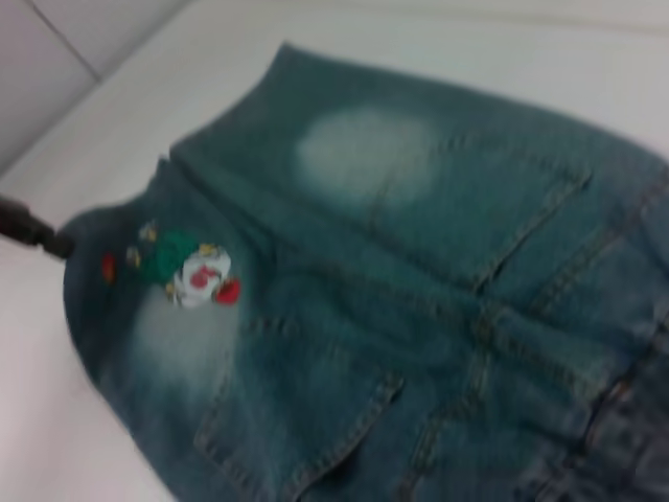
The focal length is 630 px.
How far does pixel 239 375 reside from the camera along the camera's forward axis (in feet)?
1.392

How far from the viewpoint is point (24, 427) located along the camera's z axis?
51.4 centimetres

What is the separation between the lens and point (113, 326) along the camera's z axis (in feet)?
1.776

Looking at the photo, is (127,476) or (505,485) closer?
(505,485)

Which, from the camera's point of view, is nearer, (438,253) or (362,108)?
(438,253)

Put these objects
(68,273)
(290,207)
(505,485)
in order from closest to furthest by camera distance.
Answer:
(505,485), (290,207), (68,273)

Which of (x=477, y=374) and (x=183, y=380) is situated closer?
(x=477, y=374)

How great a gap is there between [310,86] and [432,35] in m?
0.127

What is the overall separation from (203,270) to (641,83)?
35.5 centimetres

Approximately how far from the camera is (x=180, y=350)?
1.575 feet

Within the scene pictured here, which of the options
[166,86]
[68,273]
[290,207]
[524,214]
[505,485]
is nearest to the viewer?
[505,485]

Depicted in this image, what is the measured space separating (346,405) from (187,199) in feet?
1.005

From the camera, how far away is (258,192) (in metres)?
0.522

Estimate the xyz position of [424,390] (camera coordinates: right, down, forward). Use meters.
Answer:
(0.047, 0.078, 0.358)

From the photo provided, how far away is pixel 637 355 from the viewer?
0.317 metres

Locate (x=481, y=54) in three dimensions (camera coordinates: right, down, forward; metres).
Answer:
(0.115, -0.162, 0.523)

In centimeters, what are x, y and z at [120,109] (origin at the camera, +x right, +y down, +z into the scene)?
(-28.0, -18.2, 81.1)

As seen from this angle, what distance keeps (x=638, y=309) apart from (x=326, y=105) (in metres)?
0.352

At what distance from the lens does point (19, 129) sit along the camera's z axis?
2.795 feet

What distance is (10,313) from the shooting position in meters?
0.631

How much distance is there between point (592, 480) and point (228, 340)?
260 mm

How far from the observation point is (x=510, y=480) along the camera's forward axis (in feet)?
1.013

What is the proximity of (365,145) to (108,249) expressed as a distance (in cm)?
27.5
